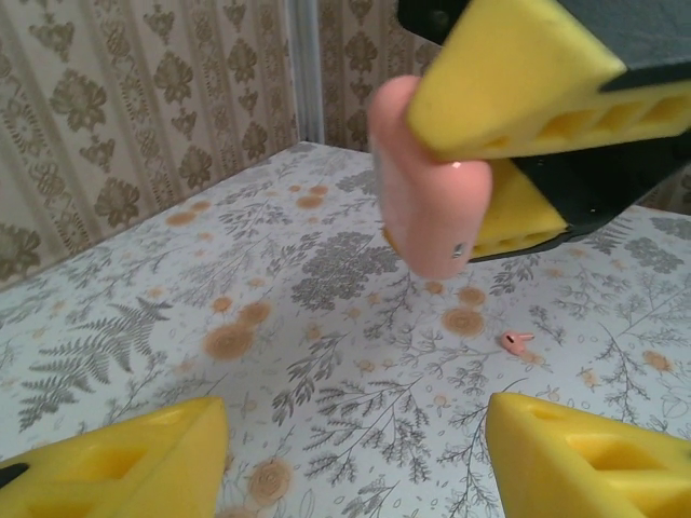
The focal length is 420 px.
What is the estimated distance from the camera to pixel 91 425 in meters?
0.317

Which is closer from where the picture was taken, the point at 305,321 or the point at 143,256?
the point at 305,321

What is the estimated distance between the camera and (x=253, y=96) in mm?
746

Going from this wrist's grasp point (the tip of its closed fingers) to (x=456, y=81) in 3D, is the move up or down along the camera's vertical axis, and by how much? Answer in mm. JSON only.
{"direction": "up", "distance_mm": 73}

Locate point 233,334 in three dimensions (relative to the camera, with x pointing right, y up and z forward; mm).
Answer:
(-109, -70, 395)

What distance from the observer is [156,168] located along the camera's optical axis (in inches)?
24.43

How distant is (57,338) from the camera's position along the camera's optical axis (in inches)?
15.57

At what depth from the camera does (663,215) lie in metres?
0.557

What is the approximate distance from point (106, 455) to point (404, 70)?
76.6 centimetres

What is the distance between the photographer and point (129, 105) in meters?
0.561

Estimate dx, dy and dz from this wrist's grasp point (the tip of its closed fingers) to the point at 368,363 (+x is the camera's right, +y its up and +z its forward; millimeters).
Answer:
(15, -55, 268)

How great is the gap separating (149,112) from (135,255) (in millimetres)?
217

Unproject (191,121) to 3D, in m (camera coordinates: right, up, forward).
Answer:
(-0.246, 0.216, 0.652)

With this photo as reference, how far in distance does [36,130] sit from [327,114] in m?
0.520

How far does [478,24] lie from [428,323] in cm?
33.6

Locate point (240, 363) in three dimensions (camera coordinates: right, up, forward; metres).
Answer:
(-0.095, -0.090, 0.365)

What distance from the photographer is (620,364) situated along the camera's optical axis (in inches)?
13.90

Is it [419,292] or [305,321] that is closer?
[305,321]

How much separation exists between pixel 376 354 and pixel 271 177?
0.422 metres

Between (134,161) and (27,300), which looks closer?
(27,300)

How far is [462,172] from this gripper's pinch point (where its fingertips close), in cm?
5.9

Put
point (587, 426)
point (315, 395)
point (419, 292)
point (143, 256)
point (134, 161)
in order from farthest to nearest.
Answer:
point (134, 161) > point (143, 256) > point (419, 292) > point (315, 395) > point (587, 426)

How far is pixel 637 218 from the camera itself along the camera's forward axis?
55.4 centimetres

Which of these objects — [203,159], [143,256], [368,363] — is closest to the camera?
[368,363]

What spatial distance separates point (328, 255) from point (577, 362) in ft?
0.913

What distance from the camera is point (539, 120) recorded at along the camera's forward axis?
8.5cm

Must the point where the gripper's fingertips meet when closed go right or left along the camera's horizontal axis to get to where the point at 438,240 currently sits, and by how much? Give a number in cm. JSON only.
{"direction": "right", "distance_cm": 2.2}
